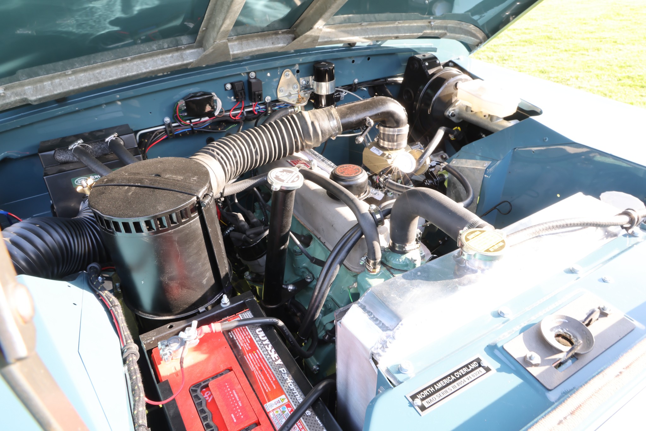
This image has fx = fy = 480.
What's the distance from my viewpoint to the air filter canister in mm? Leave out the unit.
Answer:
699
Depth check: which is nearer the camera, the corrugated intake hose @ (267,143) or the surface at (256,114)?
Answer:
corrugated intake hose @ (267,143)
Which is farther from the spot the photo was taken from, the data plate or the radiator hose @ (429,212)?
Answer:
radiator hose
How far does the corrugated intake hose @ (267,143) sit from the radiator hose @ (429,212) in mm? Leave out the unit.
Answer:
354
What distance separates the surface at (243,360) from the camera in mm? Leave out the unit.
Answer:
733
